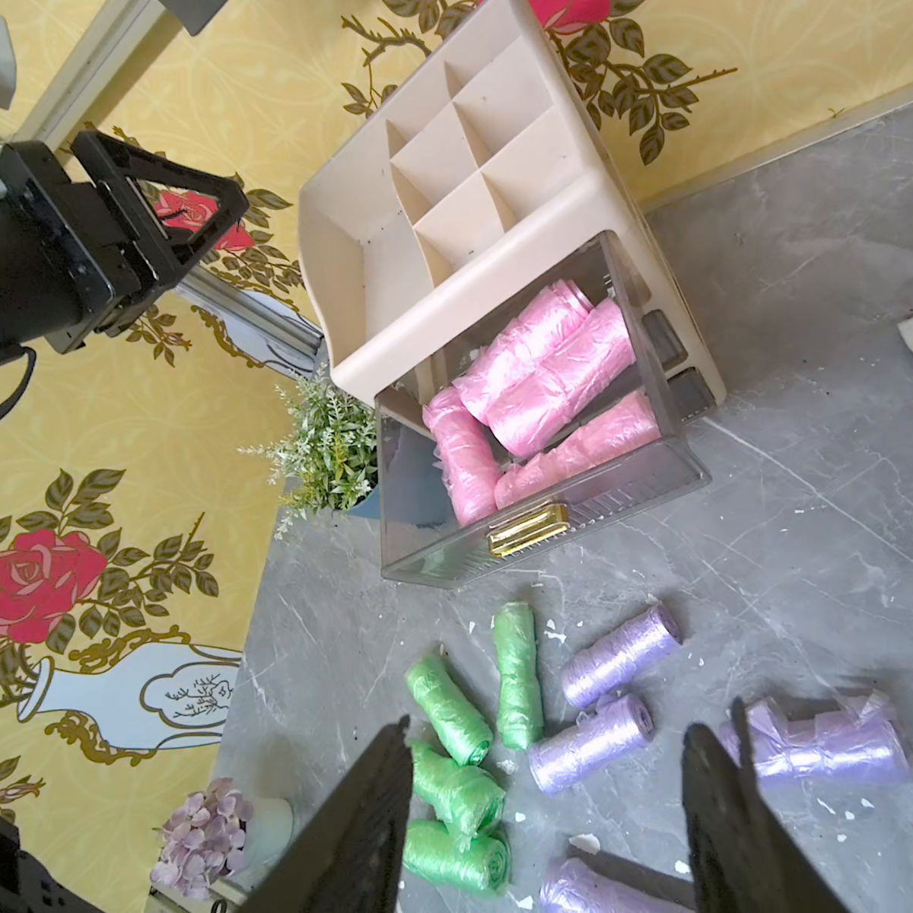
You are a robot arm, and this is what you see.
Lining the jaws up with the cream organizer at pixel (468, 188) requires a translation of four centimetres to the left and nine centimetres up.
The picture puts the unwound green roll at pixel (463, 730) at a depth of forty-five centimetres.
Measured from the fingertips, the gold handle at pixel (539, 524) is seventeen centimetres away.
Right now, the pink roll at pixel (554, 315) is twenty-five centimetres from the gripper tips.
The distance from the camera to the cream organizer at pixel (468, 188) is twenty-nine centimetres.
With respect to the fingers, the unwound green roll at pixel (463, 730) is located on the left.
